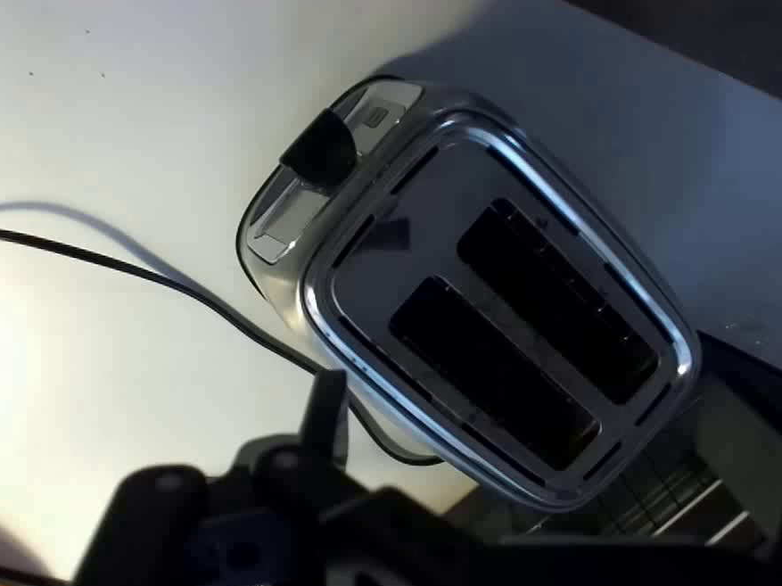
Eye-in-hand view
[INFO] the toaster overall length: 10 inches
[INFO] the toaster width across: 6 inches
